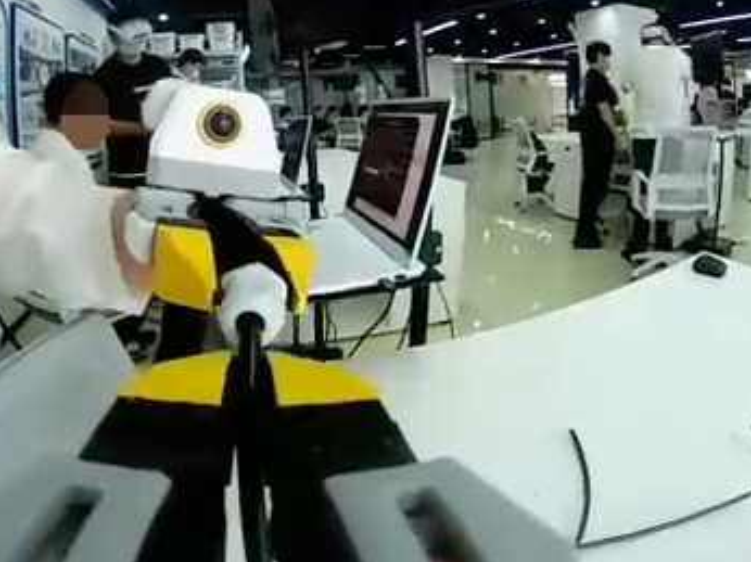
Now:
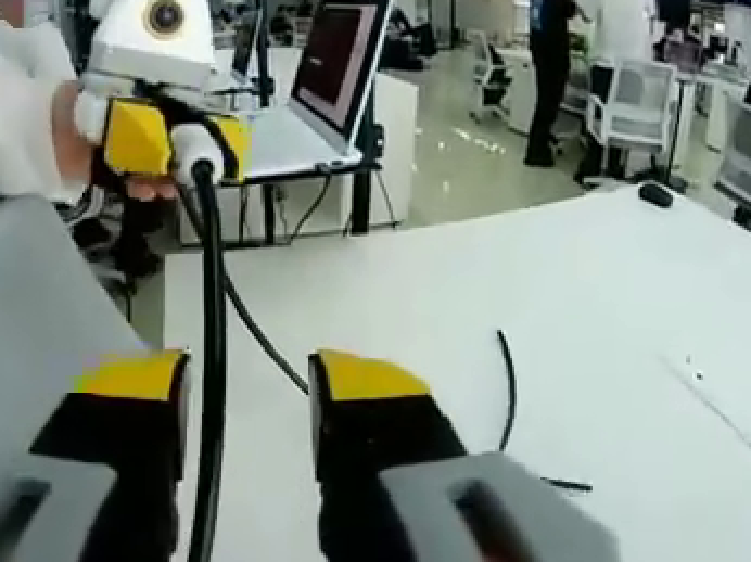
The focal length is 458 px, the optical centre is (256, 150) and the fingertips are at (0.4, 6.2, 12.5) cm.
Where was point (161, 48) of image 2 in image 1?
[218, 158]
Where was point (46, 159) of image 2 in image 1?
[107, 269]
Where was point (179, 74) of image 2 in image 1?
[238, 185]
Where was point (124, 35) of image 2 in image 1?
[180, 146]
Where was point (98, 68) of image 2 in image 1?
[155, 182]
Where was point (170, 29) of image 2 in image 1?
[227, 138]
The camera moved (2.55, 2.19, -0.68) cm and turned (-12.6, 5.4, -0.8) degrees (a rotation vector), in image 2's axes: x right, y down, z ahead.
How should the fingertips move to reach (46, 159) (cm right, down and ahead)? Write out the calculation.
Match in image 1: (107, 269)
Lens distortion: too large to triangulate
Estimated depth ≈ 31.7 cm
Right of the camera ≈ -15.7 cm
Down from the camera ≈ 0.7 cm
Offset = (right, down, depth) − fingertips = (-15.7, 0.7, 31.7) − (0.4, 6.2, 12.5) = (-16.1, -5.5, 19.2) cm
Between the fingers? no
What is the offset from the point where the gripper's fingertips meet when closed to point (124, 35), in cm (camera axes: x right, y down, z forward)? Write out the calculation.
Match in image 1: (180, 146)
Lens distortion: too large to triangulate
Estimated depth ≈ 26.8 cm
Right of the camera ≈ -8.1 cm
Down from the camera ≈ -7.1 cm
Offset = (right, down, depth) − fingertips = (-8.1, -7.1, 26.8) − (0.4, 6.2, 12.5) = (-8.5, -13.3, 14.3) cm
Between the fingers? no
